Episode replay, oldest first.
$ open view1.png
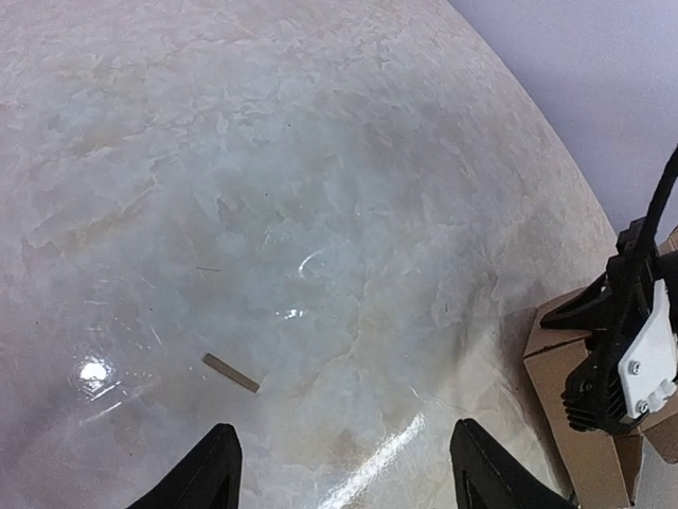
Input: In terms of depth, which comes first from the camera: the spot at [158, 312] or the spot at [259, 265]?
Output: The spot at [158, 312].
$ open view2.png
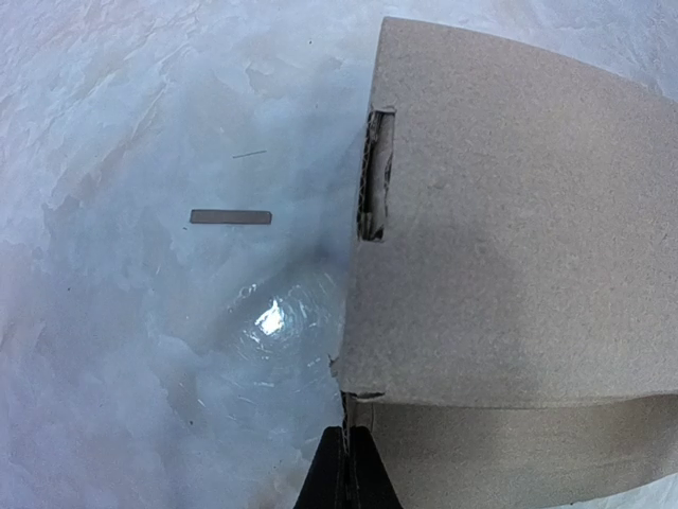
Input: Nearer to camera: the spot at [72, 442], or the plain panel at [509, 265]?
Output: The plain panel at [509, 265].
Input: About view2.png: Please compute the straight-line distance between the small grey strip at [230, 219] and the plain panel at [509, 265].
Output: 93 mm.
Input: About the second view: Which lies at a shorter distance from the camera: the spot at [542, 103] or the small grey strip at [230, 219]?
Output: The spot at [542, 103].
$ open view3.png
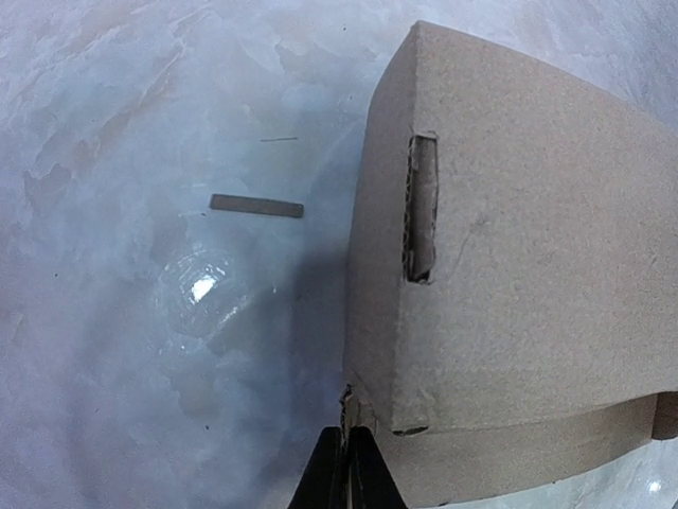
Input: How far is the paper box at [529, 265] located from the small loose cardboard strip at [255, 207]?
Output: 83 mm.
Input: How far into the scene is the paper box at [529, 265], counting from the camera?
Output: 73 mm.
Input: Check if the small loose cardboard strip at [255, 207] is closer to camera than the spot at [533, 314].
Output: No.
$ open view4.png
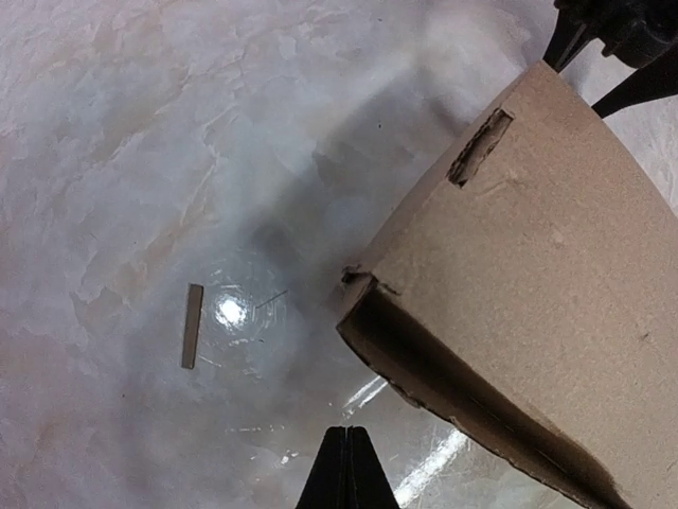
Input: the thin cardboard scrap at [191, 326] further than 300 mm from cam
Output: No.
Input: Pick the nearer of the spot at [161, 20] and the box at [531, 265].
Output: The box at [531, 265].
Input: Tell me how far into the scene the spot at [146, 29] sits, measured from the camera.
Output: 139 mm.
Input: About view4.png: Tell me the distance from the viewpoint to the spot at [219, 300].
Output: 127 mm.
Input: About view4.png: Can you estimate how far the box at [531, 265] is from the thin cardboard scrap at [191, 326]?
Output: 110 mm.
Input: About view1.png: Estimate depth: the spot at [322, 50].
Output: 294 mm.
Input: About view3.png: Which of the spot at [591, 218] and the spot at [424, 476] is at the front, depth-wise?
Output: The spot at [591, 218].
